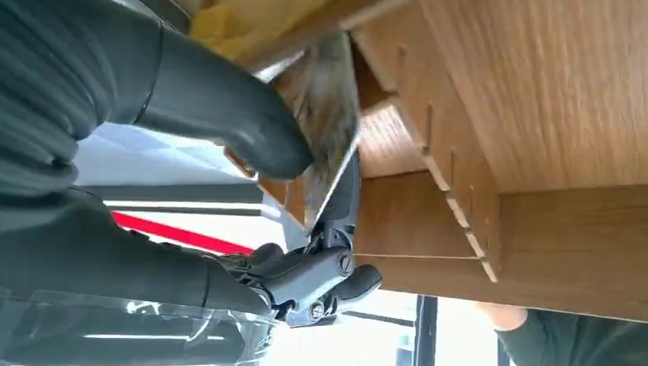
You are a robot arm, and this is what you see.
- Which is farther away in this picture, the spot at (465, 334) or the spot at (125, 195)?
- The spot at (125, 195)
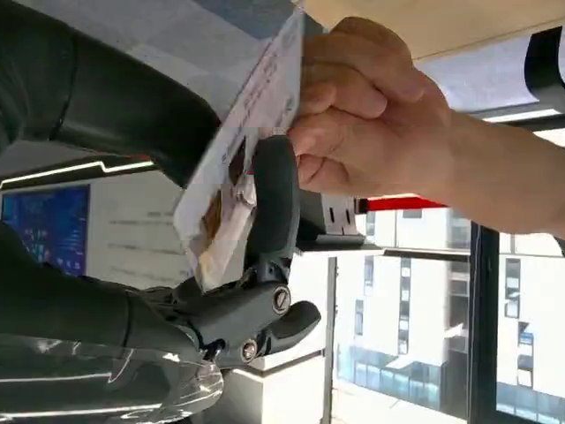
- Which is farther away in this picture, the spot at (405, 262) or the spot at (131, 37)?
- The spot at (405, 262)
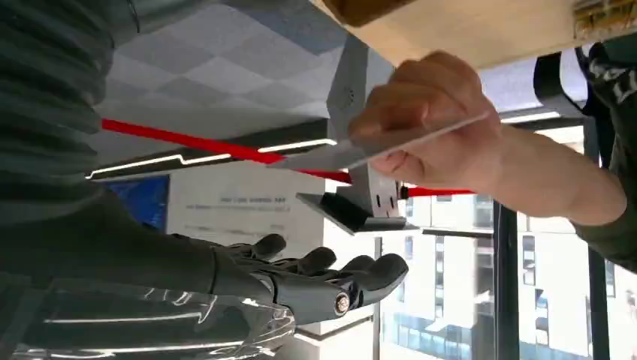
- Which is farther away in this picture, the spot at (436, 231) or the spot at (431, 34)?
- The spot at (436, 231)
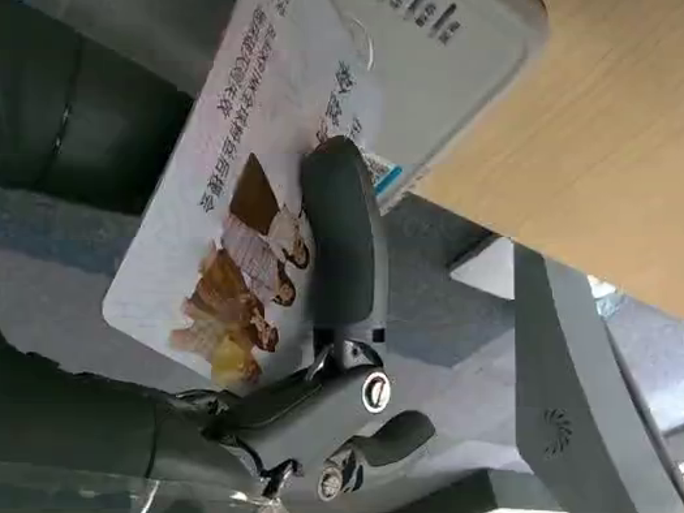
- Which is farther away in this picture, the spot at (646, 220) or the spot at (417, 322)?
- The spot at (417, 322)
